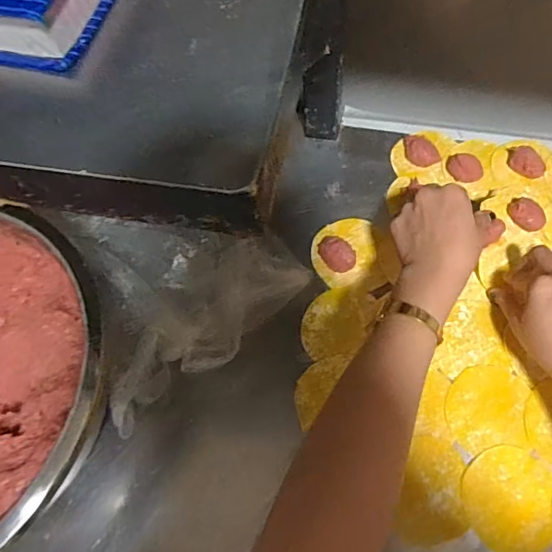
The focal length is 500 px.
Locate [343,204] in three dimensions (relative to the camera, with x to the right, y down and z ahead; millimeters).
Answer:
(79, -80, 539)

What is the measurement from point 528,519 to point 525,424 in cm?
7.6

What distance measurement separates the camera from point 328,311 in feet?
1.588

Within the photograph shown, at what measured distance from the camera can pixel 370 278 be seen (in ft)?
1.627

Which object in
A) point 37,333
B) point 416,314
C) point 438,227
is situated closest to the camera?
point 416,314

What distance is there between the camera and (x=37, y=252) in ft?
1.465

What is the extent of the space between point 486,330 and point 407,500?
17.1cm

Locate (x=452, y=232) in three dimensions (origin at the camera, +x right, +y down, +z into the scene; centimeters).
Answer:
(14.0, -3.4, 37.0)

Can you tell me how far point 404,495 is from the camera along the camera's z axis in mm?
413

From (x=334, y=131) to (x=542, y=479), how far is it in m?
0.400

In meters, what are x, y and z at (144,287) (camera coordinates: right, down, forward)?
(-0.110, 0.008, 0.454)

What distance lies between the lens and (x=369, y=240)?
1.670 ft

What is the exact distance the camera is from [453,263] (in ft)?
1.192

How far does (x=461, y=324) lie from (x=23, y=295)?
1.263ft

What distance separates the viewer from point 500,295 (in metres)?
0.446

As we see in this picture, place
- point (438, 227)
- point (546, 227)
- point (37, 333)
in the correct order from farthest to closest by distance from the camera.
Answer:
point (546, 227) → point (37, 333) → point (438, 227)

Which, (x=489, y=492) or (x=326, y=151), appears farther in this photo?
(x=326, y=151)

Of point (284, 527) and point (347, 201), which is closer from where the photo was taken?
point (284, 527)

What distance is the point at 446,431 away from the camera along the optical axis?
1.408ft

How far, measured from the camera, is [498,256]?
1.562 feet

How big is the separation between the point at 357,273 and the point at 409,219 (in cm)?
10.6

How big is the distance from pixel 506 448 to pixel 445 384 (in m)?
0.073

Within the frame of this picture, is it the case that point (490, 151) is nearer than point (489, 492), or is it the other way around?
point (489, 492)
